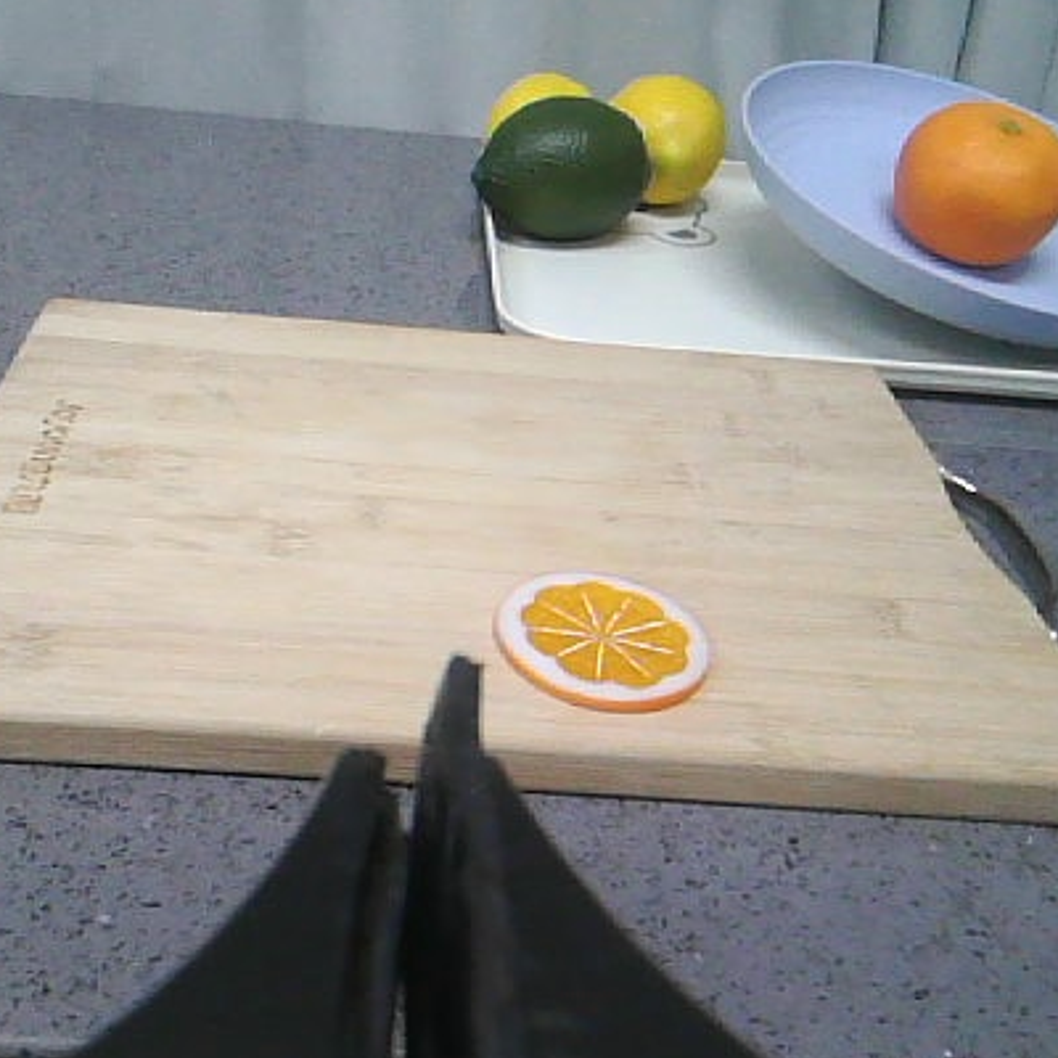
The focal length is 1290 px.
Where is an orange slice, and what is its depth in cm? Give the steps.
Pixel: (607, 644)
Edge pixels: (496, 611), (704, 671)
Size in the image = √((704 − 496)² + (671 − 611)²) = 216 px
Actual size ≈ 5.8 cm
Distance from the camera = focal length × actual size ÷ size in the image = 1290 × 5.8 ÷ 216 = 34.6 cm
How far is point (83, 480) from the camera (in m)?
0.40
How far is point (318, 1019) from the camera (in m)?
0.07
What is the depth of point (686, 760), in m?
0.32
